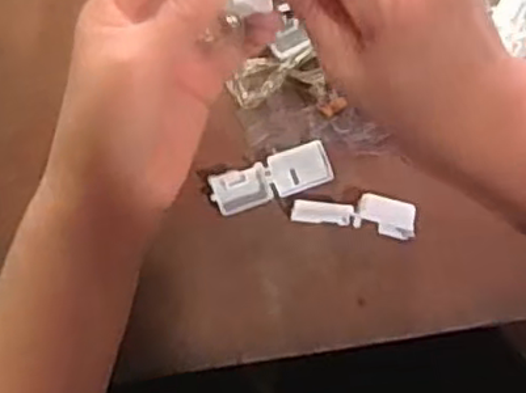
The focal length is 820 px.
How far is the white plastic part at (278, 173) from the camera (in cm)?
38.5
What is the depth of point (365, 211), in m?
0.366
